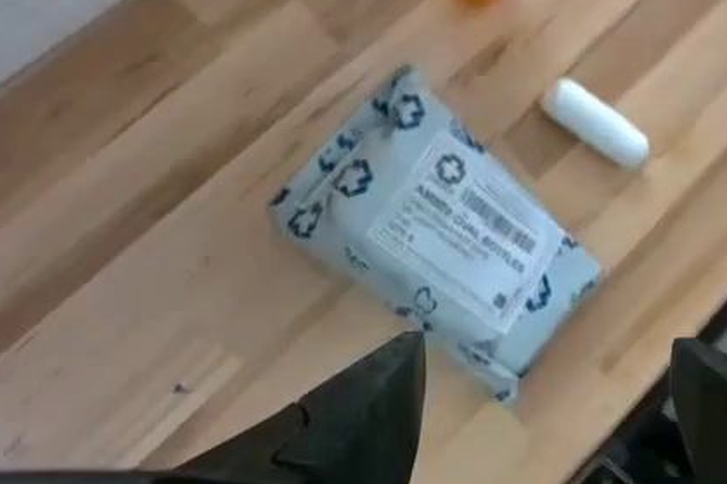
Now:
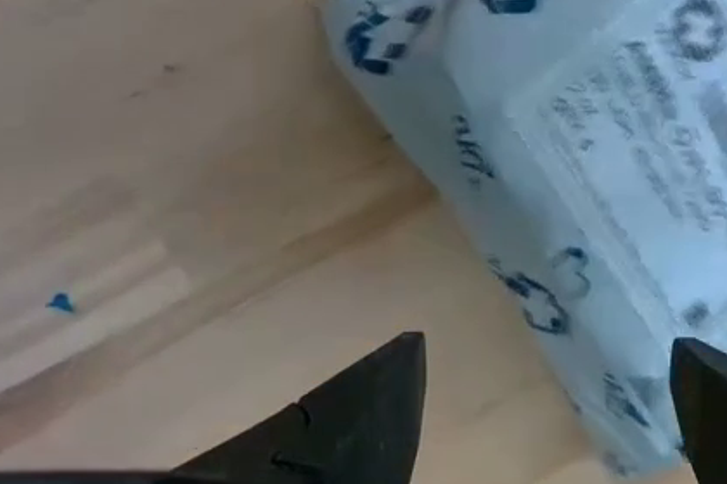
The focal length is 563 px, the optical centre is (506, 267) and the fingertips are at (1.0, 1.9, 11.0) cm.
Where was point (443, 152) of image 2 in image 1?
[346, 264]
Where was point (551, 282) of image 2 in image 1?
[416, 306]
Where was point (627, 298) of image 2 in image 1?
[459, 303]
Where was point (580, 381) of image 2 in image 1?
[452, 352]
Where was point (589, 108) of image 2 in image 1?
[406, 222]
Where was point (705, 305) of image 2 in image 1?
[503, 295]
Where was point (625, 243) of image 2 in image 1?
[447, 277]
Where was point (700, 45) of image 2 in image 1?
[453, 176]
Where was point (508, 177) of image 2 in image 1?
[378, 265]
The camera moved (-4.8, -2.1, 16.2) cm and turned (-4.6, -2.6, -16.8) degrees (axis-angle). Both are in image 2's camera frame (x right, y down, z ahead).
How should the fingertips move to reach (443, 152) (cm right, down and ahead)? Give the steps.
In image 1: (346, 264)
Lens distortion: small
With the camera's turn undone = (346, 264) rotated by (4.6, 2.6, 16.8) degrees = (386, 177)
Disparity in x = 386 − 443 = -57 px
Pixels from centre = 386 − 506 = -120 px
Depth = (focal length × move right − pixels from centre × move ahead) / disparity = (563 × (-4.8) − (-120) × 16.2) / (-57) = (-2702.4 − (-1944)) / (-57) = -758.4 / (-57) = 13.3 cm
Right of the camera = (x − centre x) × depth / focal length = (443 − 506) × 13.3 / 563 = -1.5 cm
Down from the camera = (y − centre y) × depth / focal length = (152 − 267) × 13.3 / 563 = -2.7 cm
Offset = (right, down, depth) − fingertips = (-1.5, -2.7, 13.3) − (1.0, 1.9, 11.0) = (-2.5, -4.6, 2.3) cm
Between the fingers? no
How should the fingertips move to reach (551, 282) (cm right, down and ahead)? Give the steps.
In image 1: (416, 306)
Lens distortion: small
With the camera's turn undone = (416, 306) rotated by (4.6, 2.6, 16.8) degrees = (441, 238)
Disparity in x = 441 − 551 = -110 px
Pixels from centre = 441 − 506 = -65 px
Depth = (focal length × move right − pixels from centre × move ahead) / disparity = (563 × (-4.8) − (-65) × 16.2) / (-110) = (-2702.4 − (-1053)) / (-110) = -1649.4 / (-110) = 15.0 cm
Right of the camera = (x − centre x) × depth / focal length = (551 − 506) × 15.0 / 563 = 1.2 cm
Down from the camera = (y − centre y) × depth / focal length = (282 − 267) × 15.0 / 563 = 0.4 cm
Offset = (right, down, depth) − fingertips = (1.2, 0.4, 15.0) − (1.0, 1.9, 11.0) = (0.2, -1.5, 4.0) cm
Between the fingers? no
